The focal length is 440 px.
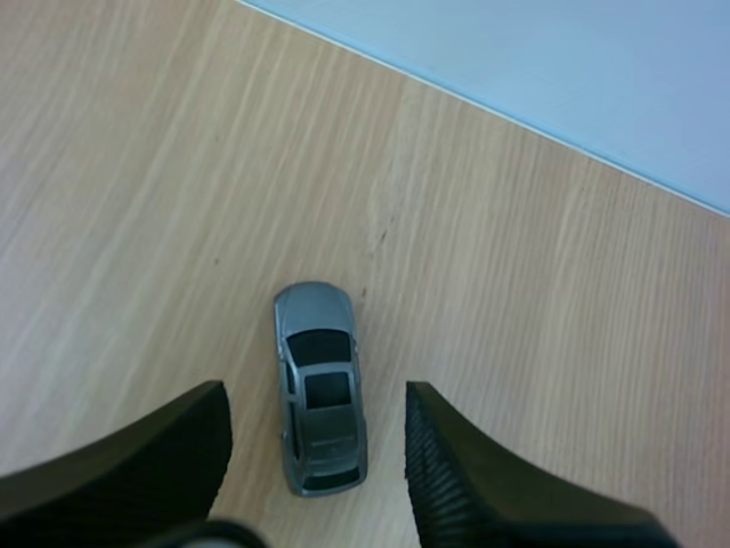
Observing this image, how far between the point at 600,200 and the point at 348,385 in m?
0.140

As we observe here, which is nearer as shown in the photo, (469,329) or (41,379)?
(41,379)

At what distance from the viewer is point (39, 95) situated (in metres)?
0.150

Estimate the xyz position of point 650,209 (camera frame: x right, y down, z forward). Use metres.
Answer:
(0.128, -0.031, 0.198)

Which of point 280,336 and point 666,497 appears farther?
point 666,497

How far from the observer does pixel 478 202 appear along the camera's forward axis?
17.9 centimetres

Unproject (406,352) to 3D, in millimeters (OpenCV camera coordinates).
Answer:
(14, 27, 161)

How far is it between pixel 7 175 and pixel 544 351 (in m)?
0.200

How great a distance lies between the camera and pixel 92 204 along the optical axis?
147mm

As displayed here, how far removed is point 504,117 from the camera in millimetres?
190

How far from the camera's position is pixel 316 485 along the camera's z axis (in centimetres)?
13.5

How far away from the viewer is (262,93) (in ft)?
0.551

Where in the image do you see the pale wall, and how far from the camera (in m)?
(593, 69), 0.178 m

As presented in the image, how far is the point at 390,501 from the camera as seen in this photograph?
0.490ft

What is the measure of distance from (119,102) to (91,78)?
0.013 meters

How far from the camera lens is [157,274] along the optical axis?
147 mm

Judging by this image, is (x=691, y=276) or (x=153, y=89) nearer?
(x=153, y=89)

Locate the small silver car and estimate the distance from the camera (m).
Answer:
[321, 394], 0.132 m

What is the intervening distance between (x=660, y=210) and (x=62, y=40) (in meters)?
0.251
